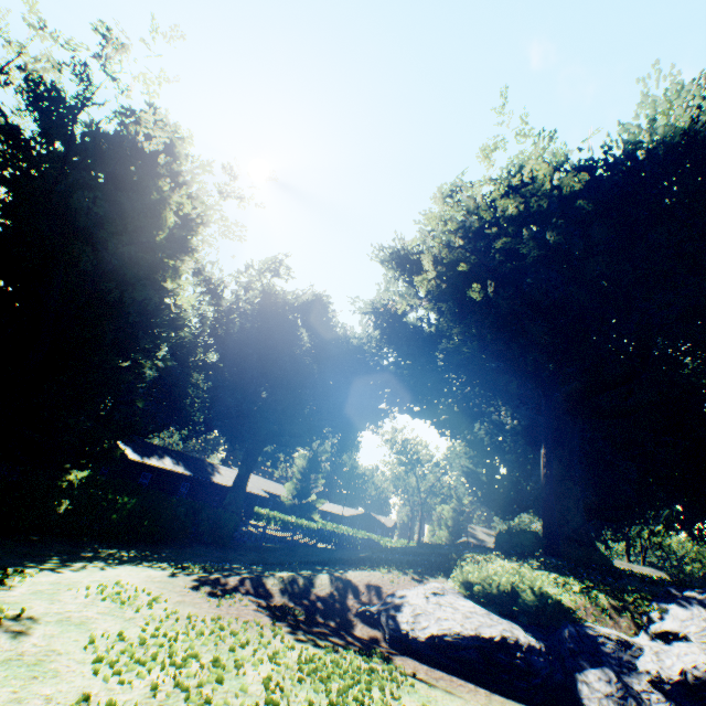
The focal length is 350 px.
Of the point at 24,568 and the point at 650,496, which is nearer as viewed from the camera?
the point at 24,568

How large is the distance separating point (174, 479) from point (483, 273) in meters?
36.7

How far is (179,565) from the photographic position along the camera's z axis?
37.3ft

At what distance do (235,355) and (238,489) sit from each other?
14.3 m

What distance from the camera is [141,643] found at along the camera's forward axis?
5.21 meters

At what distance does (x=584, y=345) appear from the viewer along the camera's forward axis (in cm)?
2302

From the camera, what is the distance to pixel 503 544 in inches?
735

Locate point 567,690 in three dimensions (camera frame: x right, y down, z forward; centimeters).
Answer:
(458, 719, 753)

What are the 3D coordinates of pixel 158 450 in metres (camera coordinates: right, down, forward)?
(-21.75, 10.91, 39.44)

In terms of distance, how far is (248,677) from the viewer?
5.09m

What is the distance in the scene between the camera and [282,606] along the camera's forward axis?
9031mm

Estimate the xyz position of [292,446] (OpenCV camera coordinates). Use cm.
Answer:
(-798, 1237, 4684)

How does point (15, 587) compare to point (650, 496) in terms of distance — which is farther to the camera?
point (650, 496)

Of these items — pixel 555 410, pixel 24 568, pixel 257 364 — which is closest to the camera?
pixel 24 568

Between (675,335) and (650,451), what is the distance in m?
13.0

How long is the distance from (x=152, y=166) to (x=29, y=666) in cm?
2579

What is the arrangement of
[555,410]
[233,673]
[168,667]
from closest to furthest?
[168,667] → [233,673] → [555,410]

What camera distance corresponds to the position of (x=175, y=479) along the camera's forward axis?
38125 millimetres

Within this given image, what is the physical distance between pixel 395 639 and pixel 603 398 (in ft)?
96.1

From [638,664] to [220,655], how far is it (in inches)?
355

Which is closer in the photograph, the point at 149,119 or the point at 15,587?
the point at 15,587

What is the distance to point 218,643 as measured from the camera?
5.95 meters

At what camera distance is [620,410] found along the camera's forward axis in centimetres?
2528
